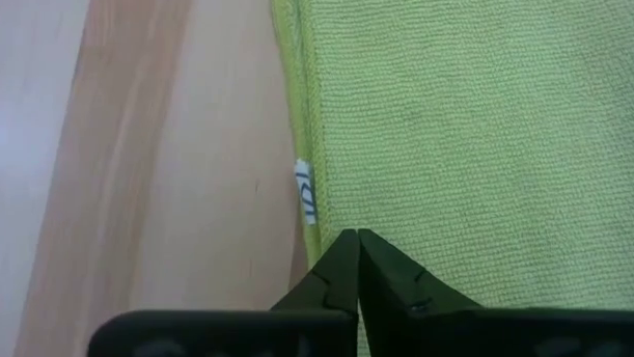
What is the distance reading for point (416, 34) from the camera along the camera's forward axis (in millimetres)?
131

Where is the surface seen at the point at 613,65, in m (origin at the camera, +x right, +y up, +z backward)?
(0.116, 0.044, -0.129)

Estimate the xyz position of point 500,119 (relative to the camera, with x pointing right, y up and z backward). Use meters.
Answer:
(0.069, 0.022, -0.124)

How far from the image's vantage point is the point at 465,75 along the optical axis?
127 mm

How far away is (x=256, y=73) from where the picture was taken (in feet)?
0.424

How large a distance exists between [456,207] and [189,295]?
0.325 feet

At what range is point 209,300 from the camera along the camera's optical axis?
11.8 centimetres

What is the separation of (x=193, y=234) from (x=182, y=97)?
5.1 centimetres

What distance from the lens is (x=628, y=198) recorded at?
0.121 metres

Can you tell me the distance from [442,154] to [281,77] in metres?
0.067

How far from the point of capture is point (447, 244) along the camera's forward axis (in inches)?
4.57

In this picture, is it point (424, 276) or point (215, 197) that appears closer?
point (424, 276)

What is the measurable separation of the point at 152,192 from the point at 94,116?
0.036 meters

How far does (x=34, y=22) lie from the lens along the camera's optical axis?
131mm

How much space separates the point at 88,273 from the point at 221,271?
46 mm

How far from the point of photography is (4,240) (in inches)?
4.71

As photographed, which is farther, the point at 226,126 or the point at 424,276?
the point at 226,126

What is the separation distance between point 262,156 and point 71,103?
0.244 ft

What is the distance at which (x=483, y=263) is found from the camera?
0.115 metres

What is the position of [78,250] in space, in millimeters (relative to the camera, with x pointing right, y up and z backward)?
(-84, -26, -119)
